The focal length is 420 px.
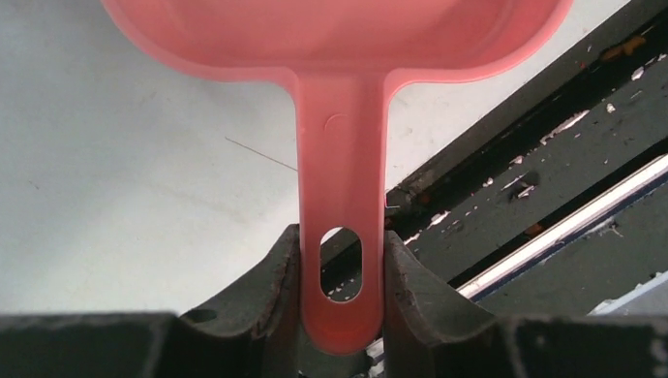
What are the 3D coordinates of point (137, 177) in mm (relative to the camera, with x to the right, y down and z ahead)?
(-94, -5, 204)

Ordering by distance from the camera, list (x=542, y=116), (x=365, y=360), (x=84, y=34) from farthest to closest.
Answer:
(x=365, y=360) > (x=542, y=116) > (x=84, y=34)

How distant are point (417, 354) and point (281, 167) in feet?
0.49

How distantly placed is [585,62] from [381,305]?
0.15 m

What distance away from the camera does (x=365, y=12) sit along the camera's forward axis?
0.14 meters

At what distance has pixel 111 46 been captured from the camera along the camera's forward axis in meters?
0.17

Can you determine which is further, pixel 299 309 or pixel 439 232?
pixel 439 232

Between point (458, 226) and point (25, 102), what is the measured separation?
8.28 inches

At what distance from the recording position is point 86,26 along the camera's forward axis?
0.562 feet

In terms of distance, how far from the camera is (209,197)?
209 millimetres

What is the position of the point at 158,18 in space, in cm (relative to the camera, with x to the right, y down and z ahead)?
(-5.5, -5.3, 13.3)

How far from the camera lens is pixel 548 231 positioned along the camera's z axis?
0.22 meters

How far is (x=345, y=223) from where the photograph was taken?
126mm

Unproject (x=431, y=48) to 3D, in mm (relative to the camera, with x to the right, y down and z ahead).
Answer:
(33, -47, 137)

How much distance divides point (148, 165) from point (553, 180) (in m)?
0.20

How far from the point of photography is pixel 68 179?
0.668 ft

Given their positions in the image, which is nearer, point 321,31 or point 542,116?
point 321,31

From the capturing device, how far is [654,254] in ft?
0.73

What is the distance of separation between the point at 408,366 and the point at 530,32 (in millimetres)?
98

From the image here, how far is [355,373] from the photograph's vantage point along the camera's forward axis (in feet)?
0.87

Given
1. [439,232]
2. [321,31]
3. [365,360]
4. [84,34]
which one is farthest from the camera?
[365,360]

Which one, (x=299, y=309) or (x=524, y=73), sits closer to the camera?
(x=299, y=309)

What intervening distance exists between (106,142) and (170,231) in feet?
0.17
